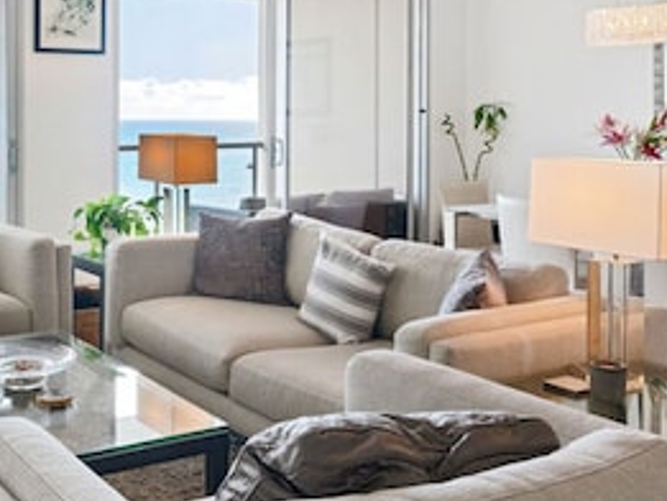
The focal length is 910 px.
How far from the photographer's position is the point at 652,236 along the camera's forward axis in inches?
90.5

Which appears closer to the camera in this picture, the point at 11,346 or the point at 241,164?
the point at 11,346

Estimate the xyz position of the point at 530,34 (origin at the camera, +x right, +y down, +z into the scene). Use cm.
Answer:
(137, -155, 670)

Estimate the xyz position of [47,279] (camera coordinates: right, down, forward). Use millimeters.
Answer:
(-1196, 131, 3715)

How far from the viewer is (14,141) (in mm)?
4719

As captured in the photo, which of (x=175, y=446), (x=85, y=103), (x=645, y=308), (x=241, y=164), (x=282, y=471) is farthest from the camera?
(x=241, y=164)

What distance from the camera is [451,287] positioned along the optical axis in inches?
123

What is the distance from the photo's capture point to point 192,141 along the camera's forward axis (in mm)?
4444

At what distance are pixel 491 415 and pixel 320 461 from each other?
0.35m

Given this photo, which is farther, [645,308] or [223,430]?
[645,308]

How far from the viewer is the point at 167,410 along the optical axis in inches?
103

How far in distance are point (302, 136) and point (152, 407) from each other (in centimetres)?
393

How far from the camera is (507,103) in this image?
6.89 m

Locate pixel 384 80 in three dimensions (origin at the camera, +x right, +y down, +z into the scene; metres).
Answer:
(0.36, -1.25, 6.78)

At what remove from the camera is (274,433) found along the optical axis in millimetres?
1297

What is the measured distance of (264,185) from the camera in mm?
6234

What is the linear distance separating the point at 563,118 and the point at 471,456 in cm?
556

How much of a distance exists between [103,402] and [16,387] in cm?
26

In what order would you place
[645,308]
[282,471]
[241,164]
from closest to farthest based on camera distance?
[282,471], [645,308], [241,164]

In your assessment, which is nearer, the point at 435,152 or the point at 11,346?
the point at 11,346

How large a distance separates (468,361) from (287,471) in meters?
1.33

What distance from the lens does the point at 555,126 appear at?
6633 mm

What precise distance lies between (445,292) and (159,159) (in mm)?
1878
